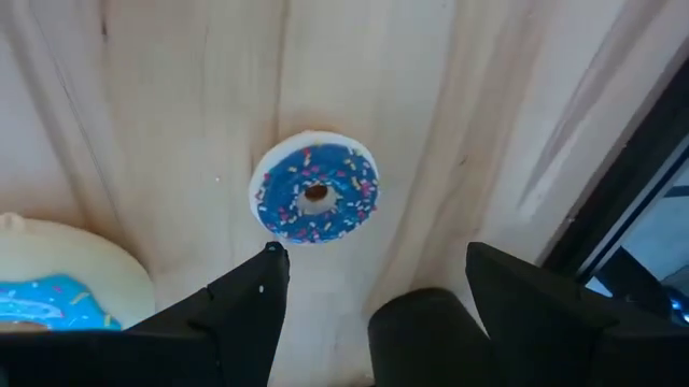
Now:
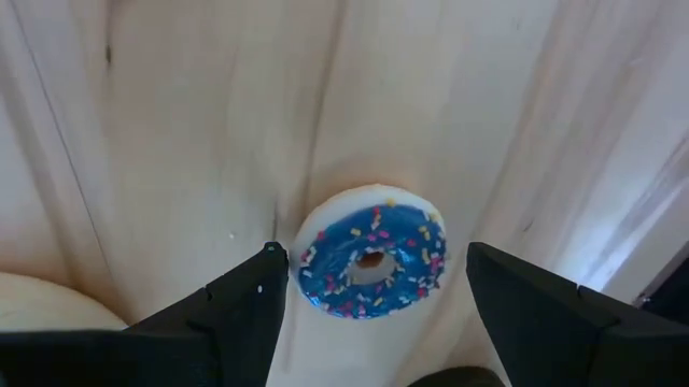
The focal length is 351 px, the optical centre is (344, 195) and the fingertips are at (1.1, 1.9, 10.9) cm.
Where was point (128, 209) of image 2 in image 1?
[129, 161]
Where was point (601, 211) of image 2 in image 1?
[524, 143]
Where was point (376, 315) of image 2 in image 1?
[329, 238]
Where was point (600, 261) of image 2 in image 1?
[529, 188]
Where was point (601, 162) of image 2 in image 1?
[517, 102]
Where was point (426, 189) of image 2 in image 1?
[370, 132]
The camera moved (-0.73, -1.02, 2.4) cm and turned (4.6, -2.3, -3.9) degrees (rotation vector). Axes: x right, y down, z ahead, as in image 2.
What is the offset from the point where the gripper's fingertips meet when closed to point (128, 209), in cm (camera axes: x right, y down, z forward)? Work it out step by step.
In image 1: (129, 161)
Lens distortion: small
Without the rotation = (129, 161) rotated by (-4.6, 2.3, 3.9) degrees = (151, 176)
Disparity in y = 176 - 209 = -33 px
Pixels from centre = 176 - 195 = -19 px
Depth = (focal length * move down - pixels from centre * move ahead) / disparity = (351 * (-1.02) - (-19) * 2.4) / (-33) = (-358.02 - (-45.6)) / (-33) = -312.42 / (-33) = 9.5 cm
Right of the camera = (x - centre x) * depth / focal length = (128 - 344) * 9.5 / 351 = -5.8 cm
Down from the camera = (y - centre y) * depth / focal length = (209 - 195) * 9.5 / 351 = 0.4 cm
From the fingertips = (right, down, depth) - fingertips = (-5.8, 0.4, 9.5) - (1.1, 1.9, 10.9) = (-6.9, -1.5, -1.4) cm
Between the fingers? no
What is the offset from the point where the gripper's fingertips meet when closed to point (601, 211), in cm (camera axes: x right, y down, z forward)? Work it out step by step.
In image 1: (524, 143)
Lens distortion: small
Without the rotation = (524, 143) rotated by (-4.6, 2.3, 3.9) degrees = (543, 184)
Disparity in x = 543 - 601 = -58 px
Pixels from centre = 543 - 344 = 199 px
Depth = (focal length * move right - pixels from centre * move ahead) / disparity = (351 * (-0.73) - 199 * 2.4) / (-58) = (-256.23 - 477.6) / (-58) = -733.83 / (-58) = 12.7 cm
Right of the camera = (x - centre x) * depth / focal length = (601 - 344) * 12.7 / 351 = 9.3 cm
Down from the camera = (y - centre y) * depth / focal length = (211 - 195) * 12.7 / 351 = 0.6 cm
From the fingertips = (right, down, depth) - fingertips = (9.3, 0.6, 12.7) - (1.1, 1.9, 10.9) = (8.2, -1.3, 1.8) cm
Between the fingers? no
